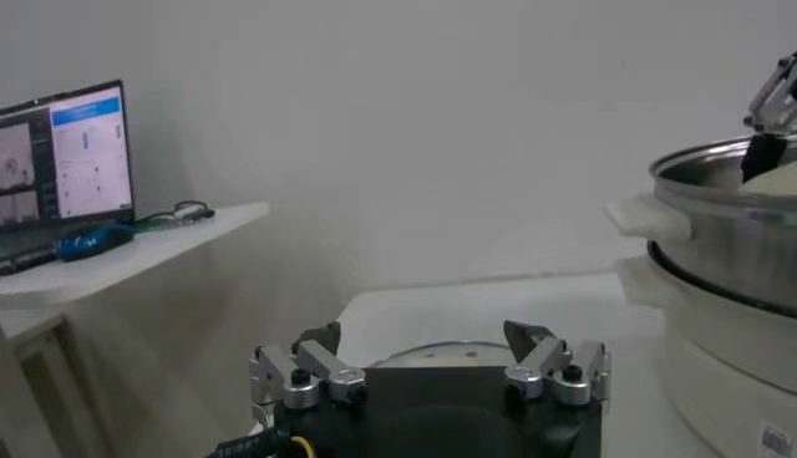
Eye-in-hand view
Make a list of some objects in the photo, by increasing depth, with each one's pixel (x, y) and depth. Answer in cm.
1. stainless steel steamer pot: [744, 245], 25.2 cm
2. white electric cooker: [719, 220], 26.3 cm
3. beige round object: [740, 415], 28.6 cm
4. blue computer mouse: [102, 238], 49.7 cm
5. round clear lid: [450, 354], 52.2 cm
6. black laptop: [65, 162], 76.4 cm

